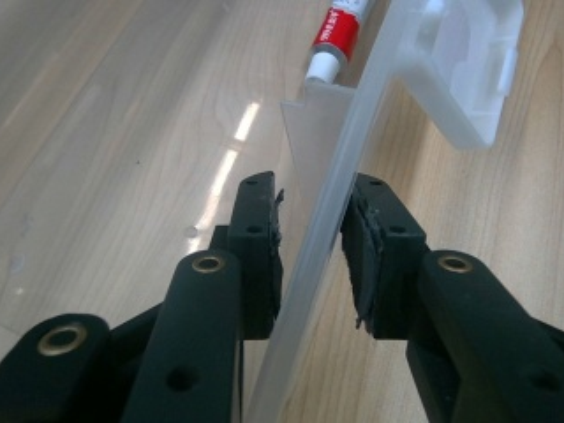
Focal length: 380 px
<question>What is the distance between the camera and the spot at column 159, row 120? [cm] No need to be exact.</question>
<answer>21 cm.</answer>
<question>What is the range offset of the spot at column 136, row 18 behind the spot at column 89, row 189? [cm] No need to be exact.</question>
<answer>5 cm.</answer>
<question>distance from the spot at column 74, row 341 to the spot at column 485, row 27? [cm] No need to be exact.</question>
<answer>16 cm.</answer>
<question>Depth to the spot at column 74, row 341, please. [cm] No need to be exact.</question>
<answer>6 cm.</answer>
<question>If I'm looking through this camera, how far away is the spot at column 552, row 53? [cm] No need to be exact.</question>
<answer>20 cm.</answer>
<question>camera-to-spot at column 545, row 48 minus camera-to-spot at column 485, row 27? [cm] No need to be exact.</question>
<answer>6 cm.</answer>
